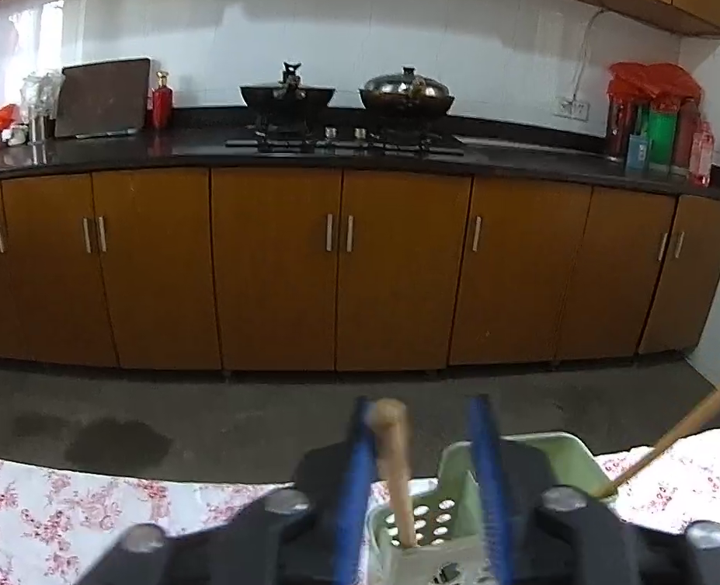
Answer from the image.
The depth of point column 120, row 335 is 147.0 cm.
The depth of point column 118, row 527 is 33.9 cm.
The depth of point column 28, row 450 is 115.7 cm.
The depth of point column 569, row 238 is 147.0 cm.
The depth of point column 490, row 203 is 139.9 cm.
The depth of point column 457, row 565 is 21.2 cm.
